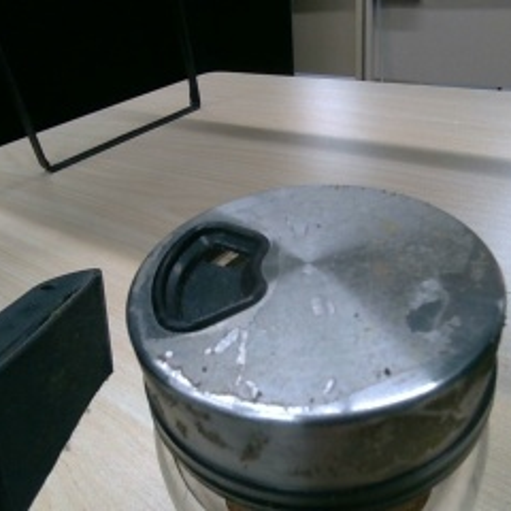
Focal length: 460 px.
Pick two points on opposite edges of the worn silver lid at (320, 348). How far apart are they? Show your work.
Physical size ≈ 4.5 cm
Edges: (135, 348), (497, 348)
Apparent size = 497 - 135 = 362 px
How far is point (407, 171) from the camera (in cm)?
34.4
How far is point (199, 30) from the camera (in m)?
1.39
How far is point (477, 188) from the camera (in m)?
0.31
